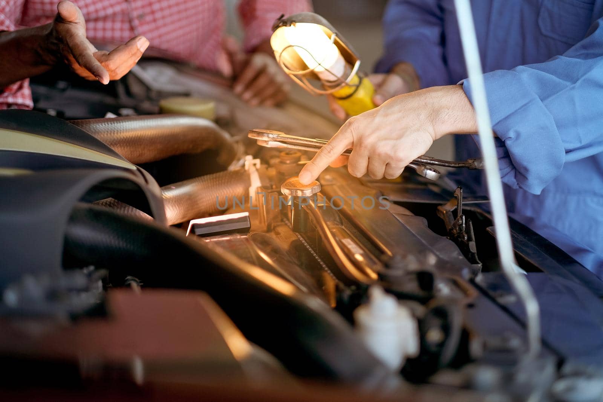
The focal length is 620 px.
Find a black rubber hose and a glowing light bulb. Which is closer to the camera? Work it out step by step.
Black rubber hose: pixel (230, 289), depth ≈ 54.5 cm
Glowing light bulb: pixel (316, 50), depth ≈ 82.9 cm
Compare the depths: 54.5 < 82.9
Answer: black rubber hose
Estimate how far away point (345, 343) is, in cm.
48.4
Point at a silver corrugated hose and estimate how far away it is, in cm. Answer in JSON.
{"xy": [159, 136], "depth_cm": 84.4}
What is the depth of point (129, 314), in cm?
52.0
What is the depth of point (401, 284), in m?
0.56
